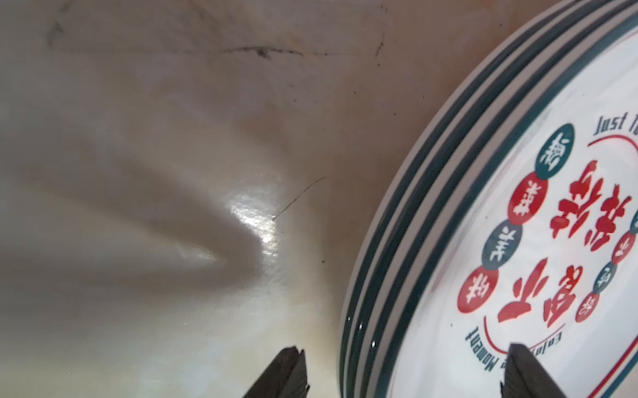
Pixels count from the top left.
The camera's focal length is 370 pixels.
Relative to the camera, point (562,74) sits at a depth of seven centimetres.
The picture puts point (426,229) at a depth of eight centimetres.
The picture puts point (578,173) at a depth of eleven centimetres.
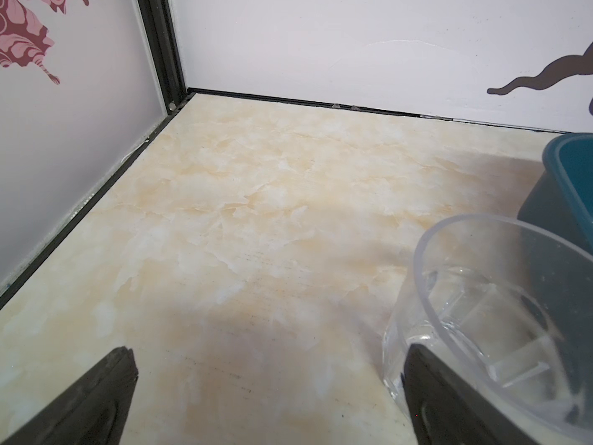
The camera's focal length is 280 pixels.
Relative to the camera, point (415,373) sits at a depth of ten centimetres.
The picture puts point (150,327) at a depth of nineteen centimetres.
The picture puts point (286,174) at a depth of thirty centimetres.
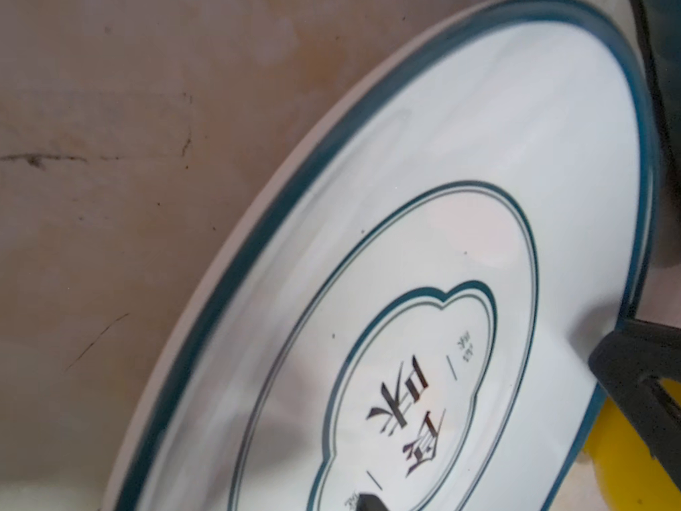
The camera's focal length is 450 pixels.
Relative to the camera, point (117,82) sits at a depth of eight centimetres.
The picture puts point (489,222) at a depth of fourteen centimetres.
The picture puts point (604,341) at a depth of eighteen centimetres.
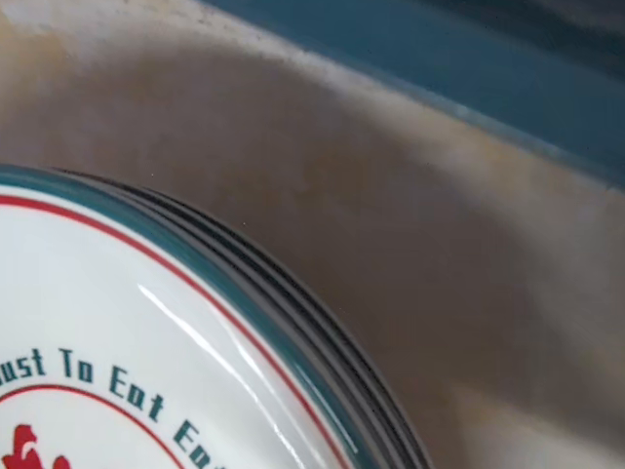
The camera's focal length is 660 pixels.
Relative to the camera, point (89,104) sits at a depth of seventeen centimetres.
The picture puts point (93,451) at a depth of fifteen centimetres.
The picture puts point (109,330) at a depth of thirteen centimetres.
